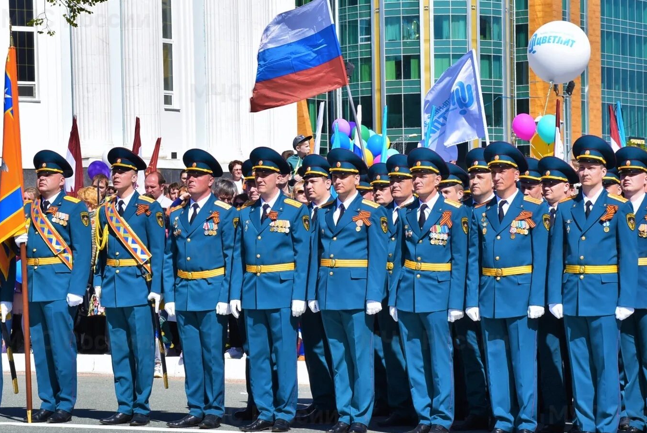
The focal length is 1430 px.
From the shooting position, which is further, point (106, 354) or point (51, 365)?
point (106, 354)

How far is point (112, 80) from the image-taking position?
35.6 metres

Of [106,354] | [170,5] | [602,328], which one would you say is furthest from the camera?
[170,5]

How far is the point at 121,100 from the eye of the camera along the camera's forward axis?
118ft

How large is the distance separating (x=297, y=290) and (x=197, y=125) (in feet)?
96.9

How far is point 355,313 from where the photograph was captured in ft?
34.5

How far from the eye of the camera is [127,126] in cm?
3600

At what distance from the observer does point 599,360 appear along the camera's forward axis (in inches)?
388

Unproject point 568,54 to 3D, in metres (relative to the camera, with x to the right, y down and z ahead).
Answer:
(3.51, -2.33, 20.57)

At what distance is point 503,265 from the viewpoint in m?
10.1

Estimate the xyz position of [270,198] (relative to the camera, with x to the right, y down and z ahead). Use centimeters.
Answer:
(-40, -14, 1077)

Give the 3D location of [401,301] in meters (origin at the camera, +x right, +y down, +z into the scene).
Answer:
(0.57, 0.62, 10.44)

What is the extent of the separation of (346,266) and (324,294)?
10.3 inches

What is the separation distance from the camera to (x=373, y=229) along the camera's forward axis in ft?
34.5

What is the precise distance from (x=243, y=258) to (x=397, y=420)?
5.67 ft

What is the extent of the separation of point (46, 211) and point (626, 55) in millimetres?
71929

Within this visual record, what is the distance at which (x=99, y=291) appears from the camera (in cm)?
1110

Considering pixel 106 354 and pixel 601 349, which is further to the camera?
pixel 106 354

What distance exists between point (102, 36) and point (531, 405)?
86.1 ft

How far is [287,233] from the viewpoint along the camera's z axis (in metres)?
10.7

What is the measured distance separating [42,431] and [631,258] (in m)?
4.43

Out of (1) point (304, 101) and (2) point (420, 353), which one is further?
(1) point (304, 101)

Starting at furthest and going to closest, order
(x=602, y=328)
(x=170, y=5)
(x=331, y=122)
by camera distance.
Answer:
1. (x=331, y=122)
2. (x=170, y=5)
3. (x=602, y=328)
